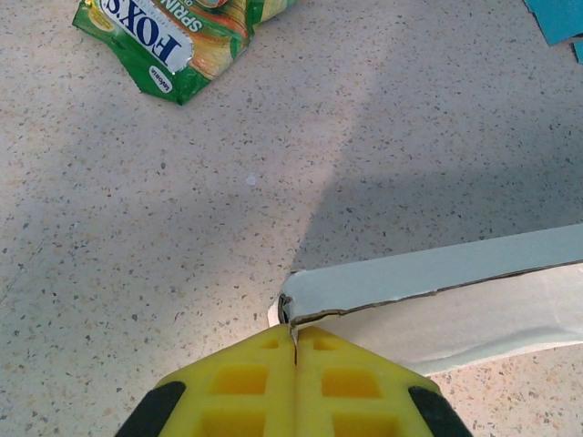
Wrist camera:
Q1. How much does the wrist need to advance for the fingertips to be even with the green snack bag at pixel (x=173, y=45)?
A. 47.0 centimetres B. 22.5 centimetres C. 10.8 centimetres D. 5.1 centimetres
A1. B

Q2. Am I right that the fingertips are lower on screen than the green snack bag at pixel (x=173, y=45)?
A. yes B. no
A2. A

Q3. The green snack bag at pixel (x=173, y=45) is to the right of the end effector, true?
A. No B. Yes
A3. A

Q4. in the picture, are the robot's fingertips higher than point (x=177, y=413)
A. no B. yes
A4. B

